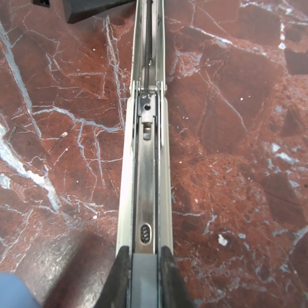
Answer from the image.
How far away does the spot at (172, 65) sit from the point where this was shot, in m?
0.156

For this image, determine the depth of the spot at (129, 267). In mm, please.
69

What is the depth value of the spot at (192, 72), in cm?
15.3

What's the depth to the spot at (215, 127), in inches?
5.4

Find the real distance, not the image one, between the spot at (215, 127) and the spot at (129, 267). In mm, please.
109

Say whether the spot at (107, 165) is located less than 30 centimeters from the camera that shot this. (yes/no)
Yes.

